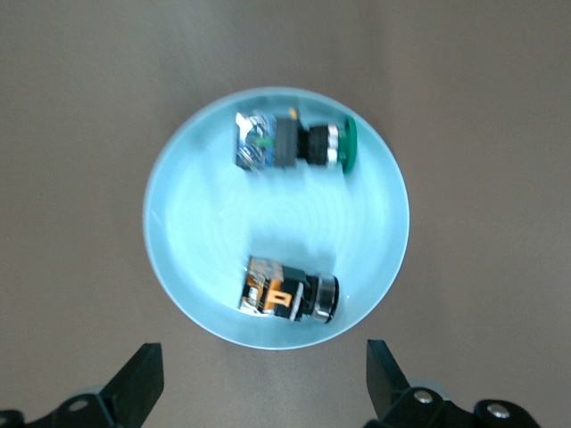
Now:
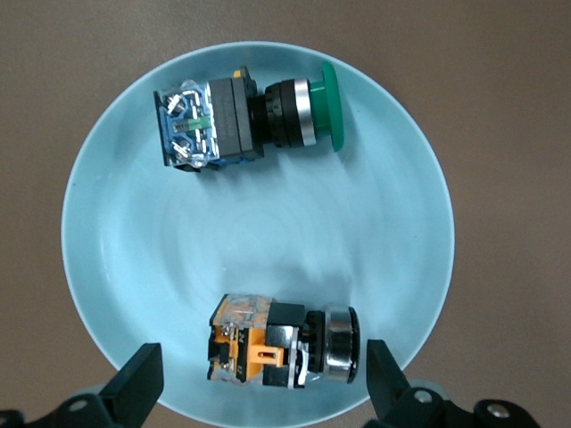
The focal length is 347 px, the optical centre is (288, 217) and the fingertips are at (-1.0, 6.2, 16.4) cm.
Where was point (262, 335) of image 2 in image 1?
[279, 284]
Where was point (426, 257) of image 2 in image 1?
[386, 252]
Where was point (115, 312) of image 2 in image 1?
[168, 255]
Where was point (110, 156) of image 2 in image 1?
[186, 147]
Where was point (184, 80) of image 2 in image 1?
[253, 108]
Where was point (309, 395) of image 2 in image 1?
[299, 328]
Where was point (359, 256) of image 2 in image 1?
[344, 244]
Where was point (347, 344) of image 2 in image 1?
[330, 299]
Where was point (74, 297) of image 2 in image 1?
[147, 241]
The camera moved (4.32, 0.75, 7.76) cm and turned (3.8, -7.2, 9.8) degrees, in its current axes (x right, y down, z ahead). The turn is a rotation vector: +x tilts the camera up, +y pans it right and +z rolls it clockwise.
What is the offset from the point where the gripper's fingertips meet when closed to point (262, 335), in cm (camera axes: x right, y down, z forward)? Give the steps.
In image 1: (279, 284)
Lens distortion: small
Without the rotation = (279, 284) rotated by (-3.8, 7.2, -9.8) degrees = (337, 305)
Parallax in x = 337 - 262 = 75 px
Pixels from centre = 337 - 288 = 49 px
Depth = (focal length · move right - pixels from centre · move ahead) / parallax = (347 · 4.32 - 49 · 7.76) / 75 = (1499.04 - 380.24) / 75 = 1118.8 / 75 = 14.9 cm
Right of the camera = (x - centre x) · depth / focal length = (262 - 288) · 14.9 / 347 = -1.1 cm
Down from the camera = (y - centre y) · depth / focal length = (335 - 217) · 14.9 / 347 = 5.1 cm
Offset = (right, down, depth) - fingertips = (-1.1, 5.1, 14.9) - (-1.0, 6.2, 16.4) = (-0.1, -1.1, -1.5) cm
Between the fingers? maybe
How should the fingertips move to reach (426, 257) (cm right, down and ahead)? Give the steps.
In image 1: (386, 252)
Lens distortion: small
Without the rotation = (386, 252) rotated by (-3.8, 7.2, -9.8) degrees = (443, 255)
Parallax in x = 443 - 426 = 17 px
Pixels from centre = 443 - 288 = 155 px
Depth = (focal length · move right - pixels from centre · move ahead) / parallax = (347 · 4.32 - 155 · 7.76) / 17 = (1499.04 - 1202.8) / 17 = 296.24 / 17 = 17.4 cm
Right of the camera = (x - centre x) · depth / focal length = (426 - 288) · 17.4 / 347 = 6.9 cm
Down from the camera = (y - centre y) · depth / focal length = (257 - 217) · 17.4 / 347 = 2.0 cm
Offset = (right, down, depth) - fingertips = (6.9, 2.0, 17.4) - (-1.0, 6.2, 16.4) = (7.9, -4.2, 1.0) cm
Between the fingers? no
